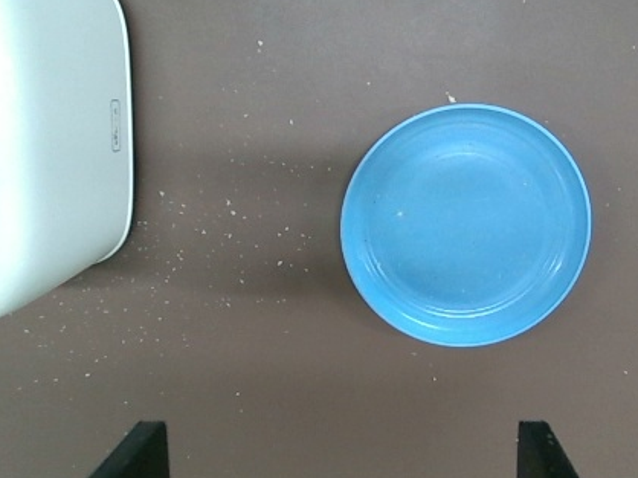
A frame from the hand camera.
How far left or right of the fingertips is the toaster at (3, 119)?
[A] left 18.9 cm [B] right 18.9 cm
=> A
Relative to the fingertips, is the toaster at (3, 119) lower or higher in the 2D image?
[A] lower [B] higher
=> B
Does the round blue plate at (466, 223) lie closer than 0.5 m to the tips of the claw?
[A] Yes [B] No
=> A
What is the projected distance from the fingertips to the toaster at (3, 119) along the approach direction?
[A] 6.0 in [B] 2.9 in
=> A
